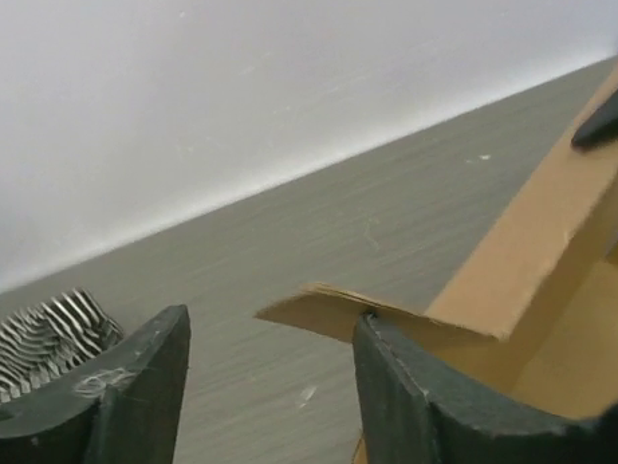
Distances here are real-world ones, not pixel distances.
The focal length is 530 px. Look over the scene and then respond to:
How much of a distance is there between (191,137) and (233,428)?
0.375 m

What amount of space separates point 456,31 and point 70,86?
470mm

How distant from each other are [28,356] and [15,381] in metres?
0.027

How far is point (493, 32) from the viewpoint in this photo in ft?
2.255

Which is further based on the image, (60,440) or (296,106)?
(296,106)

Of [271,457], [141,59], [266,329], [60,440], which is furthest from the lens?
[141,59]

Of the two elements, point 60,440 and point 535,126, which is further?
point 535,126

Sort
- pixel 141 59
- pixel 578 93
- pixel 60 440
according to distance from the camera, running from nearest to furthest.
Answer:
pixel 60 440
pixel 141 59
pixel 578 93

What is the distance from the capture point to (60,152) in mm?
619

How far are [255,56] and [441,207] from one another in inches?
10.93

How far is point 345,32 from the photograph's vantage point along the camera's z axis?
637 mm

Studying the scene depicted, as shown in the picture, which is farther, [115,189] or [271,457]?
[115,189]

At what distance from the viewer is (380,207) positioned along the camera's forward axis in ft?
1.934

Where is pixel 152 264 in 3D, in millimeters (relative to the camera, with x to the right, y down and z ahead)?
(-190, 40, 625)

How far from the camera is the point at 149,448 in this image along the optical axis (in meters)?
0.101

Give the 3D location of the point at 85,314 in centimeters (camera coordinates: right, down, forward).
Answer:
(-21.0, 7.7, 47.6)

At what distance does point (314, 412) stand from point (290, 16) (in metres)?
0.437

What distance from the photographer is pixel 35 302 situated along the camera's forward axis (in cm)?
63.6

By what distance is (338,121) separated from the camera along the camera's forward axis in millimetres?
696

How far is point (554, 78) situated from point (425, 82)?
0.534ft

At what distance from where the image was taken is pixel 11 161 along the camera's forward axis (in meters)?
0.609

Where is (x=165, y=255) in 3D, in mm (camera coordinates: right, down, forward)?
(-176, 29, 633)

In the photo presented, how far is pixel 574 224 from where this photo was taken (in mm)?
186
